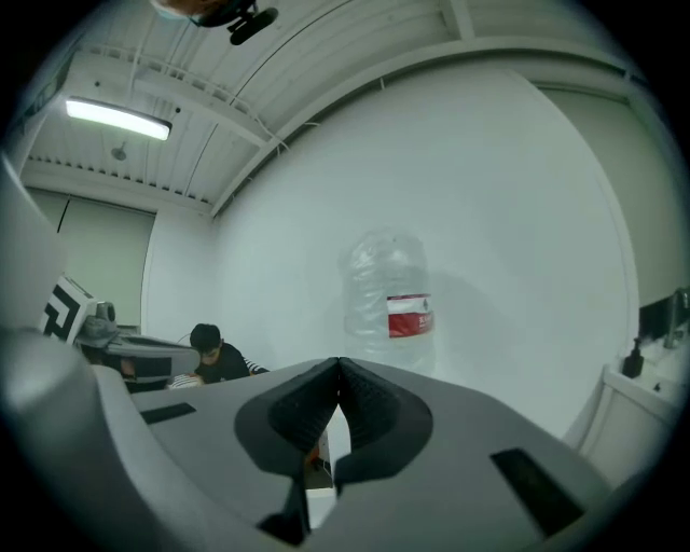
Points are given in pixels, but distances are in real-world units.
what is distance between the spot at (478, 350) and the spot at (295, 302)
That's roughly 936 mm.
Is the spot at (309, 153) nearer than 2000 mm to the camera or not?
Yes
Who is nearer to the camera, the spot at (295, 302) or the spot at (361, 220)?
The spot at (361, 220) is closest.
In this picture, how far from the camera is the spot at (478, 350)?
440 mm from the camera.
